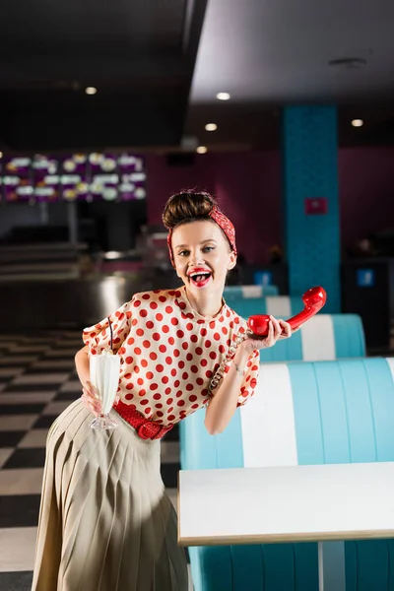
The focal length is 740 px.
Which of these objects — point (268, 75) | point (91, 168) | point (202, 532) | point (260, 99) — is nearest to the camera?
point (202, 532)

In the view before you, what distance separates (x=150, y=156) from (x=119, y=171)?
0.60 meters

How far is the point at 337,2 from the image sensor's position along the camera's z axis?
13.1ft

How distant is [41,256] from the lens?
1001 centimetres

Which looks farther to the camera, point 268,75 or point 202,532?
point 268,75

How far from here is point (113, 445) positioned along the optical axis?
1.58m

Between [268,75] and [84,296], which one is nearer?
[268,75]

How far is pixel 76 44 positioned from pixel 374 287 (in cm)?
377

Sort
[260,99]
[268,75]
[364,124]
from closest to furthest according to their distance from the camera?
[268,75], [260,99], [364,124]

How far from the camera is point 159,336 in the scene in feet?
5.04

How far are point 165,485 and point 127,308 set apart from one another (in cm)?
212

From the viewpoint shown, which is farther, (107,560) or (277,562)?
(277,562)

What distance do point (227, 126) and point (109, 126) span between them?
2.08 meters

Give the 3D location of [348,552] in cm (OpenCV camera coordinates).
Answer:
(42, 71, 206)

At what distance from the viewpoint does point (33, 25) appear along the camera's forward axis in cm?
605

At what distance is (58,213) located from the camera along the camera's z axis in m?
11.2

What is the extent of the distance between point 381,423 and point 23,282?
807 centimetres

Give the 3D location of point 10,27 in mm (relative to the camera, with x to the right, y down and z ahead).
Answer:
(-1537, -2210, 6133)

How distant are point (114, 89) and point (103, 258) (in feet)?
10.5

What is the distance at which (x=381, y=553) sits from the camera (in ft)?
6.74

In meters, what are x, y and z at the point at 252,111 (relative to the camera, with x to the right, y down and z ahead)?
(0.58, -1.91, 7.74)

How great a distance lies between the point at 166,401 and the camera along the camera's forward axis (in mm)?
1571

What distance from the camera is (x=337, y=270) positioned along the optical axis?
780 centimetres
